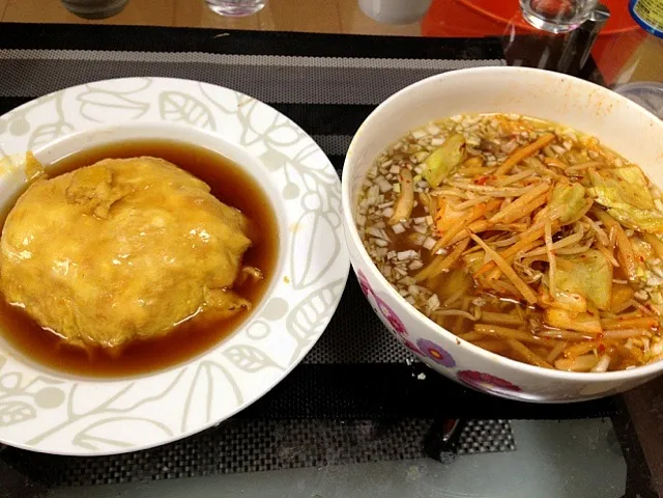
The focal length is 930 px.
**How far away from the viewer does the cabbage piece @ (622, 188) sit?
Options: 36.0 cm | 22.1 cm | 58.7 cm**
58.7 cm

**Tell me the distance from the viewpoint to the carrot strip @ (511, 334).
Options: 34.2 cm | 22.2 cm | 52.9 cm | 81.7 cm**
52.9 cm

**Give me the range from the camera to pixel (190, 32).
Options: 181.4 cm | 117.8 cm | 76.6 cm | 49.7 cm**
76.6 cm

